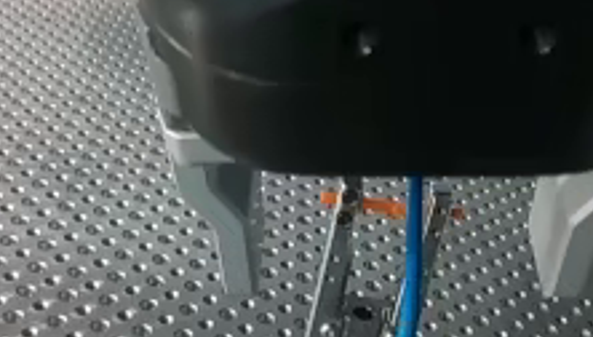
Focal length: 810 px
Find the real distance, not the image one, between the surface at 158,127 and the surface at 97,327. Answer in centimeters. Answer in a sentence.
distance from the surface at 158,127 to the surface at 97,327 is roughly 21.4 centimeters
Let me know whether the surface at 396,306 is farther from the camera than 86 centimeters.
No
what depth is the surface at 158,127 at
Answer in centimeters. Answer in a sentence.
The camera sees the surface at 158,127 at a depth of 58.5 centimeters.
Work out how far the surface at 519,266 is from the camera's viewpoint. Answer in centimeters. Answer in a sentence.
Along the camera's viewing axis, the surface at 519,266 is 49.9 centimeters out.
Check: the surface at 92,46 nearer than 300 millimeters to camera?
No
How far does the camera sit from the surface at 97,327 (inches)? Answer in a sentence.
In camera coordinates, the surface at 97,327 has a depth of 15.7 inches.
